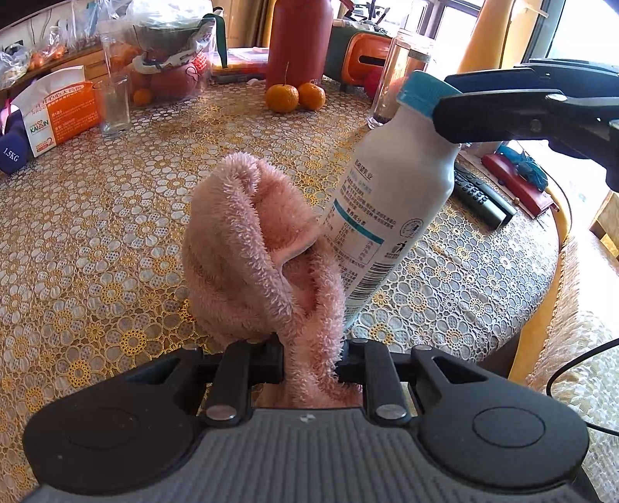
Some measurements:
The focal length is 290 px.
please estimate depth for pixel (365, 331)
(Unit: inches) Maybe 7.9 inches.
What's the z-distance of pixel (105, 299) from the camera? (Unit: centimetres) About 17.5 centimetres.
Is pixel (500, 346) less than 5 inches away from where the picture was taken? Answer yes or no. No
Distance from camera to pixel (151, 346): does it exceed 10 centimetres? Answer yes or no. Yes
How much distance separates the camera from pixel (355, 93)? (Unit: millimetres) Looks like 550 millimetres.
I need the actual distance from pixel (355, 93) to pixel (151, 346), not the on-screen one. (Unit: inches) Just about 23.8 inches.
